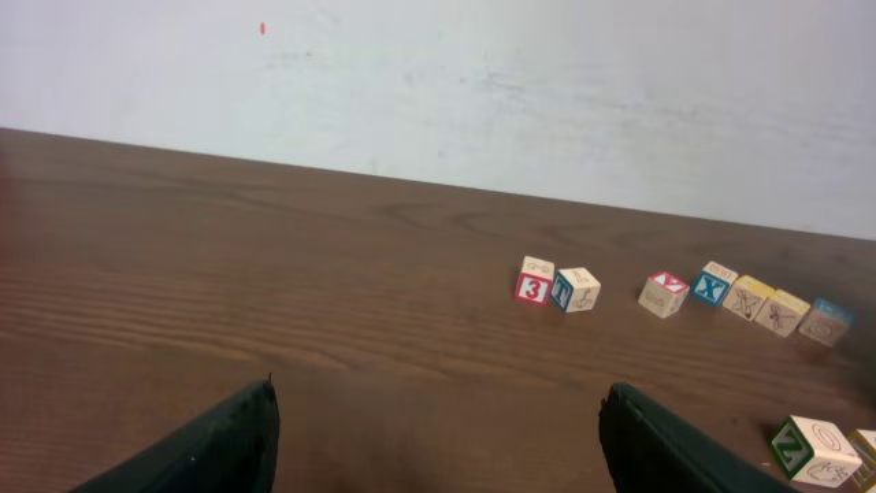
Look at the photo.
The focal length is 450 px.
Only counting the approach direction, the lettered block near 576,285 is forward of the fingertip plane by 268 millimeters.
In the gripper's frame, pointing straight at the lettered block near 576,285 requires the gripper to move down.
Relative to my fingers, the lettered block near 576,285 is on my right.
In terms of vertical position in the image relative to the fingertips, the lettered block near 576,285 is further up.
